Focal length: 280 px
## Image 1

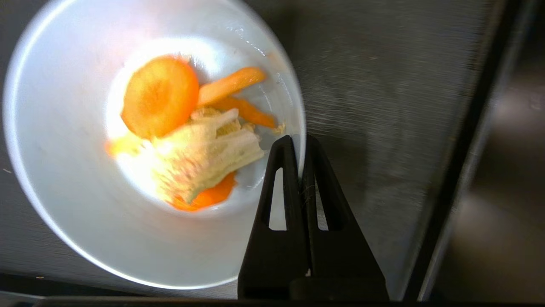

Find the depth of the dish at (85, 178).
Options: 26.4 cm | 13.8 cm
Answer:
13.8 cm
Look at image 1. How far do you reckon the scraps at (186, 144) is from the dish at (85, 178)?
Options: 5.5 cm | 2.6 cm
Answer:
5.5 cm
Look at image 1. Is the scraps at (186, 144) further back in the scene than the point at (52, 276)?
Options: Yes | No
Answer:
No
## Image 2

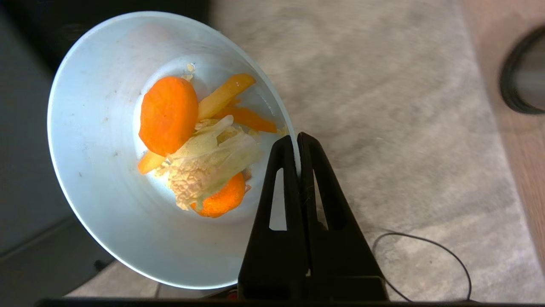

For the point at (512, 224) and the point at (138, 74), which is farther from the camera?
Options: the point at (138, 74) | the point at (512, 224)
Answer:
the point at (512, 224)
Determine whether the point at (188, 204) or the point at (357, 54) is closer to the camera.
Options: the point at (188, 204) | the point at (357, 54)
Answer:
the point at (188, 204)
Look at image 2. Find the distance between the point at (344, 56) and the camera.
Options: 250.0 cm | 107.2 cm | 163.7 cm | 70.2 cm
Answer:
70.2 cm
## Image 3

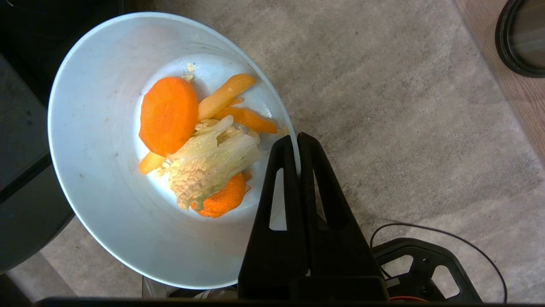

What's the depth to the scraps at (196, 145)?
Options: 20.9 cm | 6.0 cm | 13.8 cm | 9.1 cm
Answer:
13.8 cm
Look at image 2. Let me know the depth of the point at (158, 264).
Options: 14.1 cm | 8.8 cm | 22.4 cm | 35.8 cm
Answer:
14.1 cm
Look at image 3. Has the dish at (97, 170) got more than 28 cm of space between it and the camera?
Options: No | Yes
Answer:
No
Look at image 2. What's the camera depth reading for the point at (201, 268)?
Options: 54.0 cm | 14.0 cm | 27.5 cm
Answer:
14.0 cm
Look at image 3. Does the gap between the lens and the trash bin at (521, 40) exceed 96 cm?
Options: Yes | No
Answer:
No
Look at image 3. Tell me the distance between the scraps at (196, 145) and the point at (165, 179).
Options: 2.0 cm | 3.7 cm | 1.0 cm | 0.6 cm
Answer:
3.7 cm
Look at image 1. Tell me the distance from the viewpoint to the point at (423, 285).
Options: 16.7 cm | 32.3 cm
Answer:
16.7 cm
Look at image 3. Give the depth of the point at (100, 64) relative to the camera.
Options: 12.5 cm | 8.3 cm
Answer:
12.5 cm
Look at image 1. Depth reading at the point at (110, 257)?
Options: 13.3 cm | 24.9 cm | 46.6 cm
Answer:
13.3 cm
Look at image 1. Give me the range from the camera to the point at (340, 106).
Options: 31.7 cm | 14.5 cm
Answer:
14.5 cm
